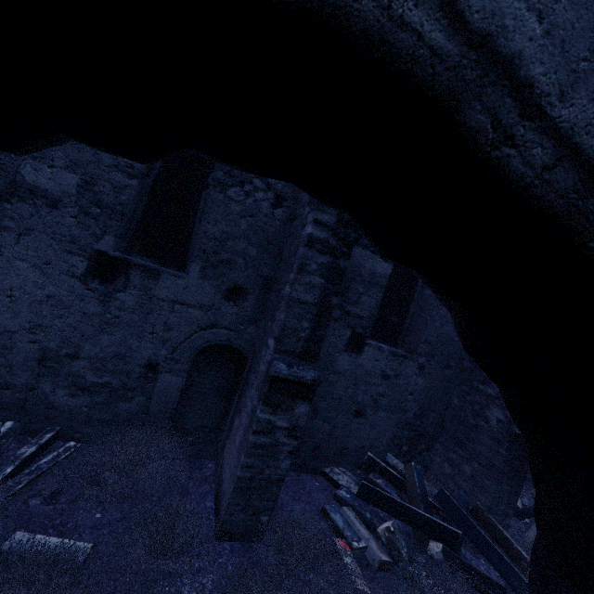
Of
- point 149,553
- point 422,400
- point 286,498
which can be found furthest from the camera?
point 422,400

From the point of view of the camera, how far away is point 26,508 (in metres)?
3.21

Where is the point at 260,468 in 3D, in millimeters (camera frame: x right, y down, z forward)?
(-443, 2070, 3590)

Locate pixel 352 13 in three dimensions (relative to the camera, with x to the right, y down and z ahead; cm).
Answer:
(9, -48, 50)

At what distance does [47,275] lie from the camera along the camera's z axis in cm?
400

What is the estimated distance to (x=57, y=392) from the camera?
4.20m

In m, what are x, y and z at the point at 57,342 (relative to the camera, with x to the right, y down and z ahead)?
(-3.34, 0.64, 4.13)

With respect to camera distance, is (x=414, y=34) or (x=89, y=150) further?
(x=89, y=150)

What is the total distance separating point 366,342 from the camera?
5.47 m

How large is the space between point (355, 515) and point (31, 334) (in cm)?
538

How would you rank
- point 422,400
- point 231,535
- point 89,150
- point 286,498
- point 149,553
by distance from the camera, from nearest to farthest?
point 149,553
point 231,535
point 89,150
point 286,498
point 422,400

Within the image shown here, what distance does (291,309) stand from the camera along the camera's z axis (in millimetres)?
3709

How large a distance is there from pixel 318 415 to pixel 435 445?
8.96 feet

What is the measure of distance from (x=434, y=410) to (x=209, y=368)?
461cm

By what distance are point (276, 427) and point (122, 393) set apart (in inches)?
99.3

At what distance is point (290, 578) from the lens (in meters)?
3.04

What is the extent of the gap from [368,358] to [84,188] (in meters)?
5.17

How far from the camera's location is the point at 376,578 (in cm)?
380

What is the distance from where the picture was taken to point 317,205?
146 inches

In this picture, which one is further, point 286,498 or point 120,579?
point 286,498

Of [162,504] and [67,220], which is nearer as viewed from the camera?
[162,504]

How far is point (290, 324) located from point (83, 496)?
3.03 m

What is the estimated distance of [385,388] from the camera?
18.7ft
